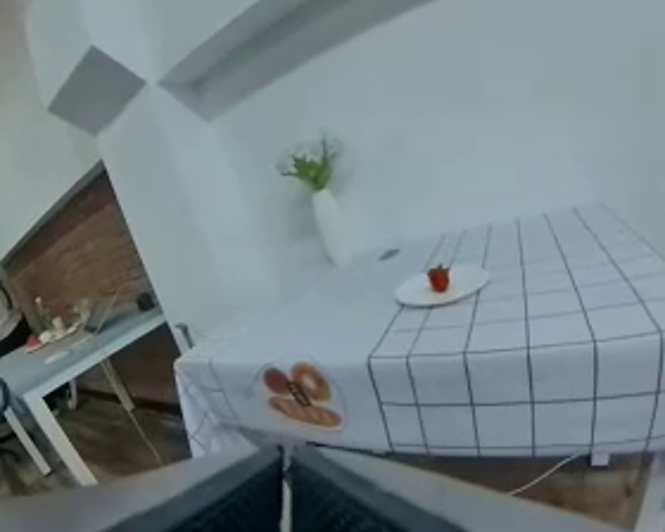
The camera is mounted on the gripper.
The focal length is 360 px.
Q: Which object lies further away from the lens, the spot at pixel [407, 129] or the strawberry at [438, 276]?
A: The spot at pixel [407, 129] is more distant.
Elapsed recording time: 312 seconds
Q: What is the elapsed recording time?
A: 312 seconds
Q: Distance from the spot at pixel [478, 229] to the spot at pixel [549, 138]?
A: Roughly 255 millimeters in a straight line.
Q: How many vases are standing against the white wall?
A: There is one vase.
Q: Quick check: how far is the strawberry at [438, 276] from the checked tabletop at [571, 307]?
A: It's about 196 millimeters.
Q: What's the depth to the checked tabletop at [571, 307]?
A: It's 377 millimeters away.
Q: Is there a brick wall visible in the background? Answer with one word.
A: Yes
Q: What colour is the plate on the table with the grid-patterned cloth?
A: The plate is white.
